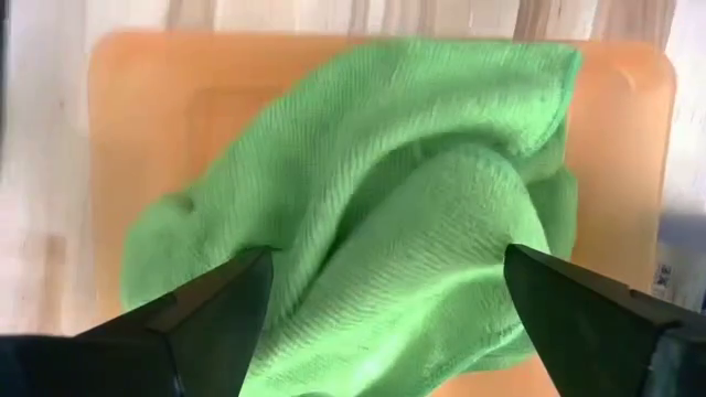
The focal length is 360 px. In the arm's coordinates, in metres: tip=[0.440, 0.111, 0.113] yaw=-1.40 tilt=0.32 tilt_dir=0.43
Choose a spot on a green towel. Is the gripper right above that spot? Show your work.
Green towel: at (393, 172)
Going straight down, the gripper lands at: (395, 261)
Gap right in the image ≈ -0.001 m
Gap up in the image ≈ 0.028 m
Image right, in the arm's axes = (cos(yaw), sin(yaw)) = (cos(-1.40), sin(-1.40)) = (0.170, -0.985)
Image up, in the arm's axes = (-sin(yaw), cos(yaw)) = (0.985, 0.170)
Move = gap right · image right + gap up · image up = -0.001 · (0.170, -0.985) + 0.028 · (0.985, 0.170) = (0.027, 0.006) m
Target = tip + move = (0.440, 0.111) + (0.027, 0.006) = (0.467, 0.117) m
Length of the move = √(0.027² + 0.006²) = 0.028 m
Lined up (within 0.02 m)? 0.028 ≥ 0.02, so no
